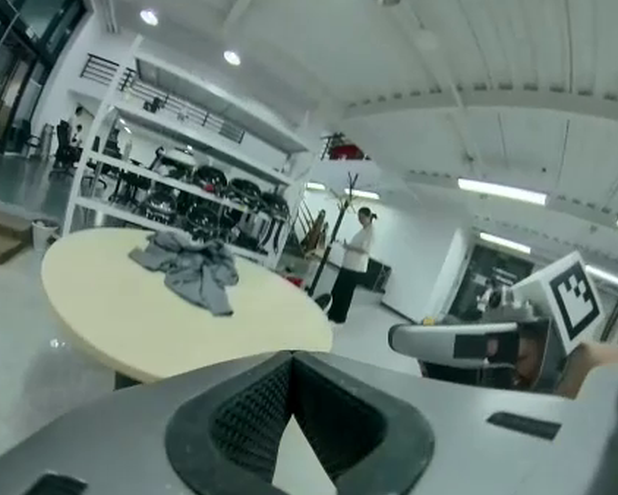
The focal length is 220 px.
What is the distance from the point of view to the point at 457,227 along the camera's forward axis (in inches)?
174.41

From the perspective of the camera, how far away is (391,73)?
1961 mm

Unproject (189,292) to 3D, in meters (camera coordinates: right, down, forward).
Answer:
(-0.335, 0.127, 0.563)

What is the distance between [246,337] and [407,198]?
570.8 centimetres

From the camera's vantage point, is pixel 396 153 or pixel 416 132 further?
pixel 396 153

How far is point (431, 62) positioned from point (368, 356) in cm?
308.8

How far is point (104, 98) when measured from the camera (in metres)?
1.041

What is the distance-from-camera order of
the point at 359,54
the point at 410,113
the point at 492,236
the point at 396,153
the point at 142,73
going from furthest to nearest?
the point at 492,236 → the point at 396,153 → the point at 410,113 → the point at 359,54 → the point at 142,73

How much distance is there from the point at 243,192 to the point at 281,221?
488 millimetres

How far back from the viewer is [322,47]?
1.902 meters

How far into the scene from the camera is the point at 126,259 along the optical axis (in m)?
0.568

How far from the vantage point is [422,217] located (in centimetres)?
501.0

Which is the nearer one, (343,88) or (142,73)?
(142,73)

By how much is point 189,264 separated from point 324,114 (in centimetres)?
286.5

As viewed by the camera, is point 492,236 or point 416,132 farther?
point 492,236

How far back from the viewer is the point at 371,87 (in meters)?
2.308

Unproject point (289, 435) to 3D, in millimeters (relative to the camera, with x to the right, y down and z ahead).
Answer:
(-87, 1028, 987)

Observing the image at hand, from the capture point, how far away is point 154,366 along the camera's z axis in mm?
290

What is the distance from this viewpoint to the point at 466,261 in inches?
224.74

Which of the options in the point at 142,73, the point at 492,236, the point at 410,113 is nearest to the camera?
the point at 142,73

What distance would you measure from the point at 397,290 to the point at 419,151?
322.3 cm

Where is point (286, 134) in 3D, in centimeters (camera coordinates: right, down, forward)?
(-21.0, -112.7, 203.9)

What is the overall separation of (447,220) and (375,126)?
9.245ft
